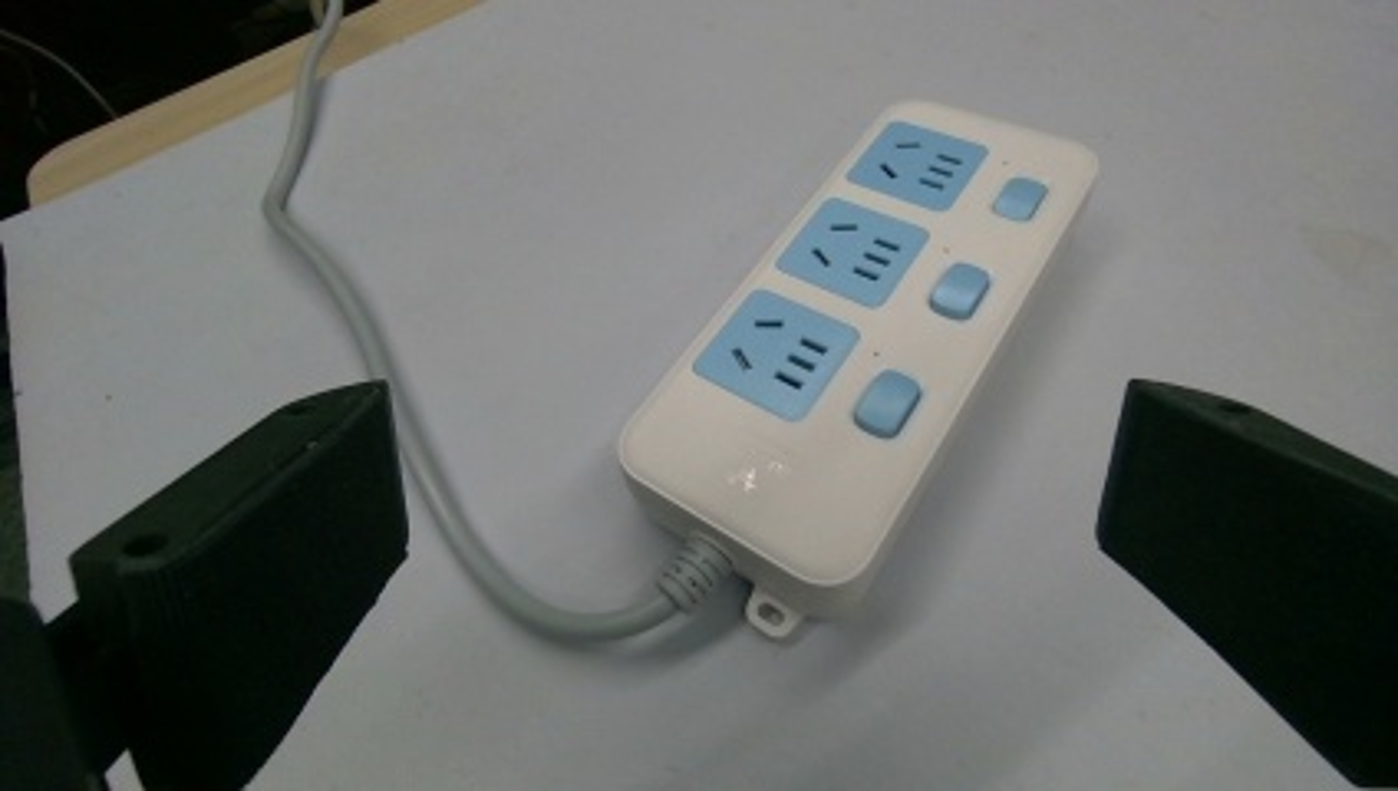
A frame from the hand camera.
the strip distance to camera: 18.9 centimetres
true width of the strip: 7.0 centimetres
